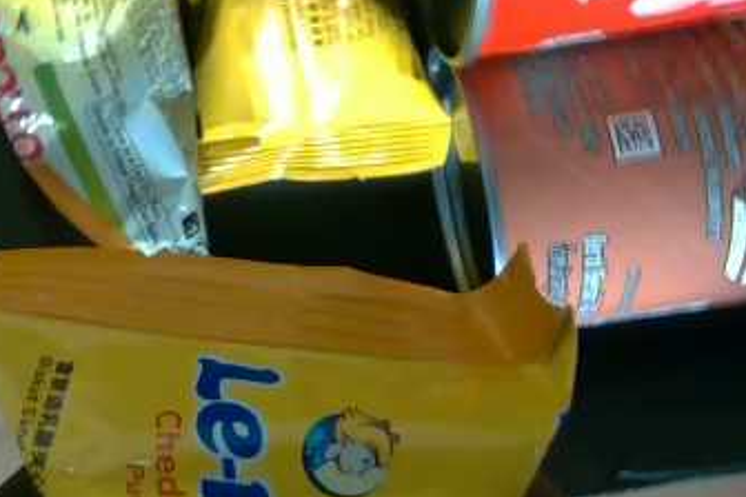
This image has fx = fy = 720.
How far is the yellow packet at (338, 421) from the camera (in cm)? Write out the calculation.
Actual size: about 5.1 cm
Edge pixels: (7, 421), (556, 421)
Size in pixels = 556 - 7 = 549 px
Depth = focal length * actual size / size in pixels = 720 * 5.1 / 549 = 6.7 cm
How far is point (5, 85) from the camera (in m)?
0.142
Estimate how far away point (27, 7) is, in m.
0.134
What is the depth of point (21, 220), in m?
0.145
